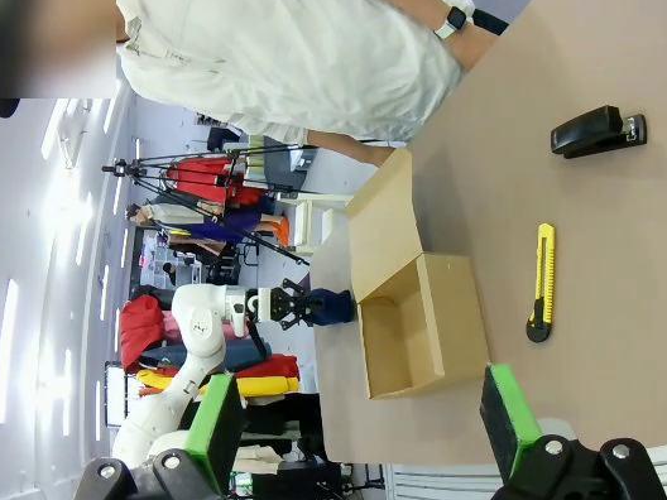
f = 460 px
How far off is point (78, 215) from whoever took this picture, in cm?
Maybe 519.2 centimeters.
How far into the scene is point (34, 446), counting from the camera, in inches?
Looks like 130.0 inches.
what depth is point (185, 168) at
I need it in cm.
Somewhere near 374.6 centimeters.
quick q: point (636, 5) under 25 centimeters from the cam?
no
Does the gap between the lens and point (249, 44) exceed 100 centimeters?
no
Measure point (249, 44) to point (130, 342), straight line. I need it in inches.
~72.0 inches
